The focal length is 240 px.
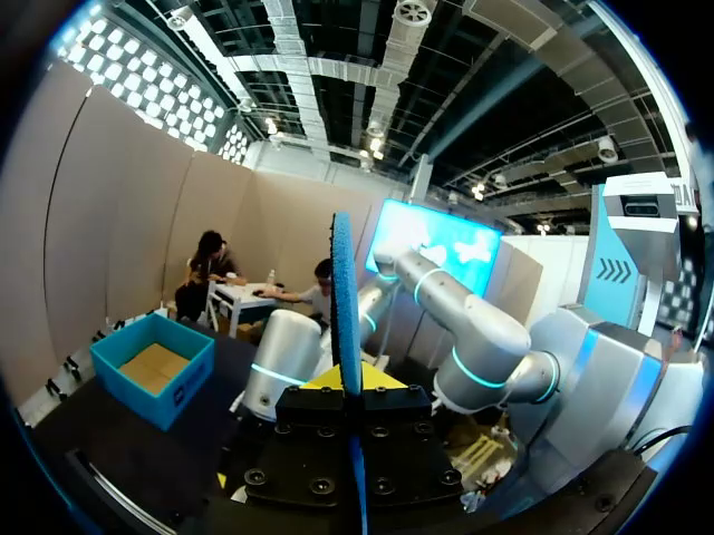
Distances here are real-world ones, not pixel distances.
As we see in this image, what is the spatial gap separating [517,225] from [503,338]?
8208 mm

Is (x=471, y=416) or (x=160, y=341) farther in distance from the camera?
(x=471, y=416)

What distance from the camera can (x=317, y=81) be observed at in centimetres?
371.5

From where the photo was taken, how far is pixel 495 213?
6.40 metres

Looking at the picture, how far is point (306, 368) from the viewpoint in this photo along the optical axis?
0.37m

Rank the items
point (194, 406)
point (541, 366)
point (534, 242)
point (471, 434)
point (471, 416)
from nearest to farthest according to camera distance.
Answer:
point (541, 366) < point (194, 406) < point (471, 434) < point (471, 416) < point (534, 242)

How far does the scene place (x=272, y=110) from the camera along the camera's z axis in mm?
5171

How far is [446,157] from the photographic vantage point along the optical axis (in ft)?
17.92

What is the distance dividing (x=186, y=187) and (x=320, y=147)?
5429mm

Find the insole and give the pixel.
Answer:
(344, 302)

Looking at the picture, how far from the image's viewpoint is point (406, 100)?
13.627ft

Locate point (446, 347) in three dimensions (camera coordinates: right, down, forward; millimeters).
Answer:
(884, 718, 2084)

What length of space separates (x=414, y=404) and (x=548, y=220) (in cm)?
822.2

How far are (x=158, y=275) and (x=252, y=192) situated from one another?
1.44 m

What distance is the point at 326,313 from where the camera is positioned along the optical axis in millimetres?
1948

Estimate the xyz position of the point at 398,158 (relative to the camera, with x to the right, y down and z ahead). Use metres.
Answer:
(1.326, -3.478, 6.511)

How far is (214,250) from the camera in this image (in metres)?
1.78

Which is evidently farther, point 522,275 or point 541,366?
point 522,275
